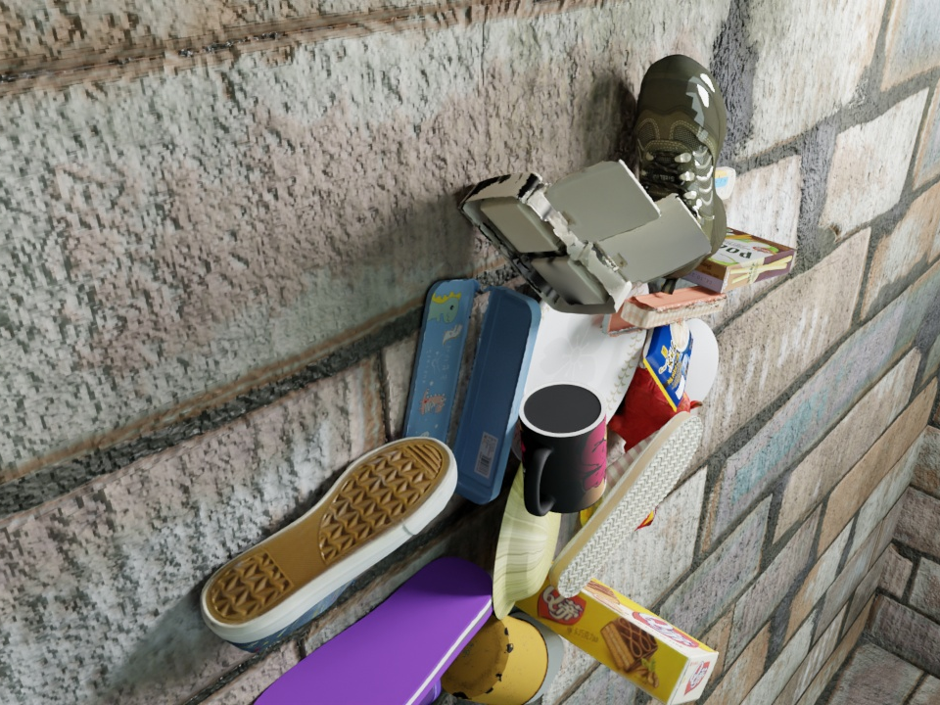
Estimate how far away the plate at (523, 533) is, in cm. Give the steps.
Opposite edges: (523, 469), (493, 611)
Physical size across the view ≈ 15.4 cm
Size in pixels = √((523 − 493)² + (611 − 469)²) = 145 px
Focal length ≈ 900 px
Distance from the camera = focal length × physical size / size in pixels = 900 × 15.4 / 145 = 95.6 cm
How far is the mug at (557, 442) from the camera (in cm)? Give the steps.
Opposite edges: (562, 384), (565, 513)
Physical size across the view ≈ 12.2 cm
Size in pixels = √((565 − 562)² + (513 − 384)²) = 129 px
Distance from the camera = focal length × physical size / size in pixels = 900 × 12.2 / 129 = 85.1 cm
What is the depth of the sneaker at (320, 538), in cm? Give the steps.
Opposite edges: (215, 633), (449, 448)
Physical size across the view ≈ 24.6 cm
Size in pixels = √((449 − 215)² + (633 − 448)²) = 298 px
Distance from the camera = focal length × physical size / size in pixels = 900 × 24.6 / 298 = 74.3 cm
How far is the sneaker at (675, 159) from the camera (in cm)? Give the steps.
Opposite edges: (671, 55), (669, 291)
Physical size across the view ≈ 23.6 cm
Size in pixels = √((671 − 669)² + (291 − 55)²) = 236 px
Distance from the camera = focal length × physical size / size in pixels = 900 × 23.6 / 236 = 90.0 cm
